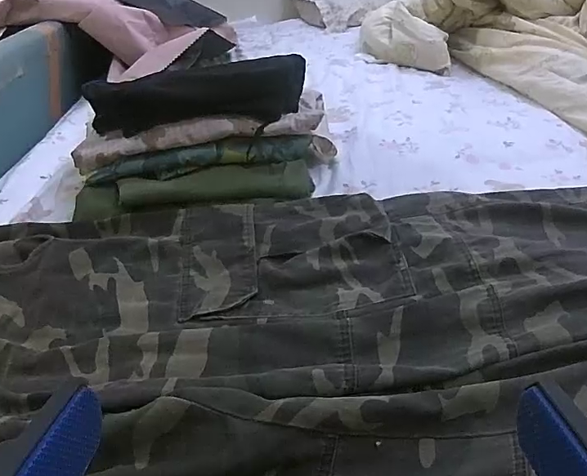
Estimate how far pixel (189, 77) lies from pixel (262, 103) in the physical scene.
1) 21.6 centimeters 2) 9.3 centimeters 3) 6.1 centimeters 4) 14.2 centimeters
-> 2) 9.3 centimeters
which one is more distant pixel (166, 149) or pixel (520, 460)
1) pixel (166, 149) 2) pixel (520, 460)
-> 1) pixel (166, 149)
Length of the straight line joining pixel (442, 331) and pixel (326, 415)?
1) 21.2 centimeters 2) 13.1 centimeters
-> 2) 13.1 centimeters
Now find how far pixel (520, 460) is from pixel (166, 149).
1) 160.8 centimeters 2) 49.2 centimeters 3) 27.2 centimeters 4) 88.9 centimeters
-> 2) 49.2 centimeters
Identify whichever of pixel (326, 415) and pixel (189, 77) lies farther from the camera.
1) pixel (189, 77) 2) pixel (326, 415)
-> 1) pixel (189, 77)
Depth ordering question: pixel (262, 103) in front of pixel (442, 331) relative to the camera?
1) No 2) Yes
-> 1) No
From the camera's point of view, is pixel (530, 157) more than 130 centimeters away?
1) No 2) Yes
-> 1) No
